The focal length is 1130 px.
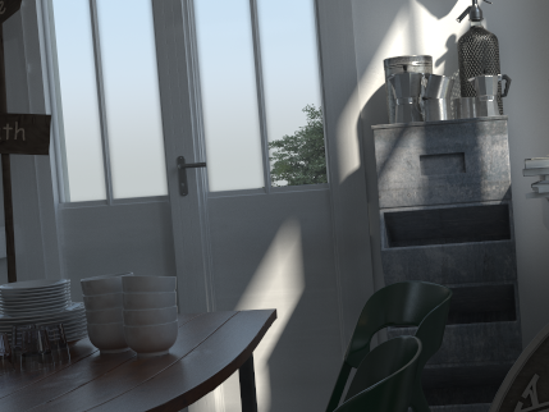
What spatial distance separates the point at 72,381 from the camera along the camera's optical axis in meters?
2.71

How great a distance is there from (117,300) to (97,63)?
89.6 inches

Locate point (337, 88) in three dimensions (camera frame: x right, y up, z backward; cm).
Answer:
(27, 50, -490)

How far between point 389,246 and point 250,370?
35.0 inches

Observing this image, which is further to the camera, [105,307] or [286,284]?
[286,284]

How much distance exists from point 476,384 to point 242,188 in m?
1.39

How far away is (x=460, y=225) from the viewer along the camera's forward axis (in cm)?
434

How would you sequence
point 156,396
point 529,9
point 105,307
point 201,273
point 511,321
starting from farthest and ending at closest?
point 201,273
point 529,9
point 511,321
point 105,307
point 156,396

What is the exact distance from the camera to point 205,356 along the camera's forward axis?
9.60 feet

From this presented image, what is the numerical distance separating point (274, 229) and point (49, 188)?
3.36 ft

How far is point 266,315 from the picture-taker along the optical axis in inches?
143

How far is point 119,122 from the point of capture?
5.17 metres

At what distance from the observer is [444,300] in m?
3.35

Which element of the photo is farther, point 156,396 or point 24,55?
point 24,55

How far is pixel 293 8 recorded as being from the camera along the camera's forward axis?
4995 mm

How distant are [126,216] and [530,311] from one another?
1.84m

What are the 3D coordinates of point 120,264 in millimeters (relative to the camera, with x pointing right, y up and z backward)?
(-683, -262, -5179)

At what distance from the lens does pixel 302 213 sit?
5010mm

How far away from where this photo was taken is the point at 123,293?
3005mm

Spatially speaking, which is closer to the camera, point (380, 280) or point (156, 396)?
point (156, 396)

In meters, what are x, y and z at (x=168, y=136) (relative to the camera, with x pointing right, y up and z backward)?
(-0.46, 0.30, -5.05)

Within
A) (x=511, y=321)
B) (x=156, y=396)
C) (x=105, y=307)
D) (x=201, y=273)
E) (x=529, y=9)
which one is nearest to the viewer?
(x=156, y=396)

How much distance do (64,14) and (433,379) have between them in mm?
2325
